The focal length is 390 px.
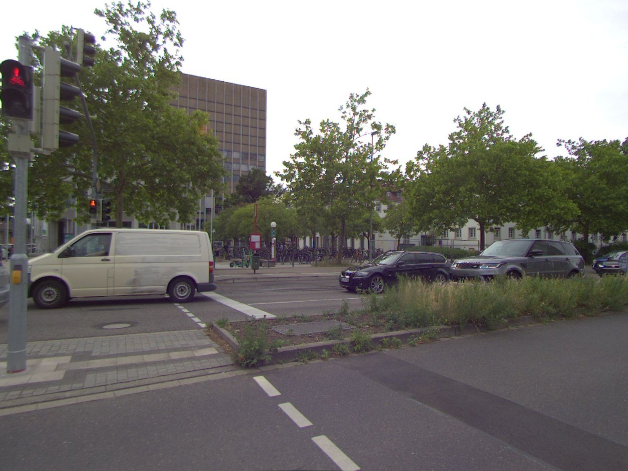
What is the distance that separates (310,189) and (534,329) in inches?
695

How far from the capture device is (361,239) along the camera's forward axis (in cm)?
6088

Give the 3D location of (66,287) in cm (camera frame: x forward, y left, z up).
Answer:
(910, 592, -119)

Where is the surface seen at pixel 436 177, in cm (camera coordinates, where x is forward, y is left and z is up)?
(2949, -926, 425)

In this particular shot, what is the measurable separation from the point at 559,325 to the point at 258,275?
11.8 meters

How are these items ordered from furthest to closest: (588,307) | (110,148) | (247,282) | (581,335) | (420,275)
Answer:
(110,148), (247,282), (588,307), (420,275), (581,335)

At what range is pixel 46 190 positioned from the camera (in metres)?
20.8

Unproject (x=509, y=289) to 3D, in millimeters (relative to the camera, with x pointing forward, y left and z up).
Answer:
(8304, -4142, -1113)

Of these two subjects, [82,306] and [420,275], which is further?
[82,306]

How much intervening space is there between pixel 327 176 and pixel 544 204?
16.4m

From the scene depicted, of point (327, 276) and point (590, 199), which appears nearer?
point (327, 276)

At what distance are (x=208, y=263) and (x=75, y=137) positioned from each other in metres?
15.1

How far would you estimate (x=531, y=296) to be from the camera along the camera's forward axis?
792 centimetres

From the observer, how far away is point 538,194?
28353mm

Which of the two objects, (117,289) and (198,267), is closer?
(117,289)

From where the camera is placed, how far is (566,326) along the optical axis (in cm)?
741

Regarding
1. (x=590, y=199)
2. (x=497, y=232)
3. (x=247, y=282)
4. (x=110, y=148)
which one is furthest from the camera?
(x=497, y=232)

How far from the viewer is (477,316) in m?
6.71

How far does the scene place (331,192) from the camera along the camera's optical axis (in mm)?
27952

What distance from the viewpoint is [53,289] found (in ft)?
29.4

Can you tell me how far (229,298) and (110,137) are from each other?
1023 cm

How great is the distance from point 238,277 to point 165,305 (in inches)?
269

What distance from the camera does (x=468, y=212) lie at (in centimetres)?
2803
